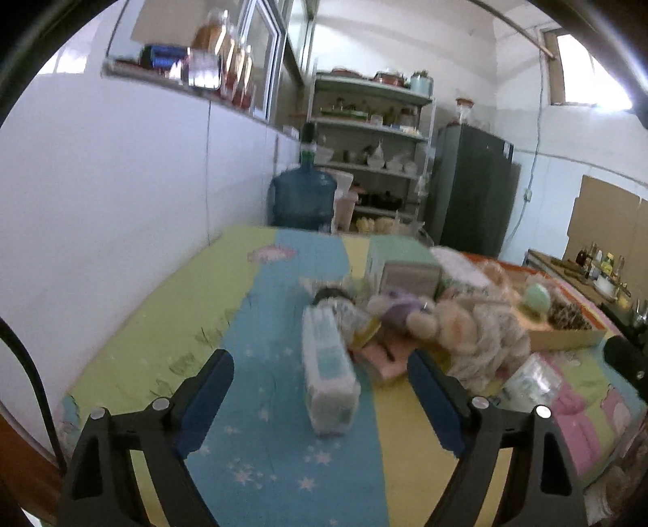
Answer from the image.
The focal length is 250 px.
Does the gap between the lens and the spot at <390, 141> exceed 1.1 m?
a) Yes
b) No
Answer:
a) Yes
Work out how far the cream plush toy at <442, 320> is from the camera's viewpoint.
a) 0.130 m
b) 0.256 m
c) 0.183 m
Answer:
c) 0.183 m
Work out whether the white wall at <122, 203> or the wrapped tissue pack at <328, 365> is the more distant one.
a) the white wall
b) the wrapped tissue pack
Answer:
a) the white wall
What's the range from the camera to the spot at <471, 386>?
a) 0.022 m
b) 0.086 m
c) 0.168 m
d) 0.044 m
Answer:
c) 0.168 m
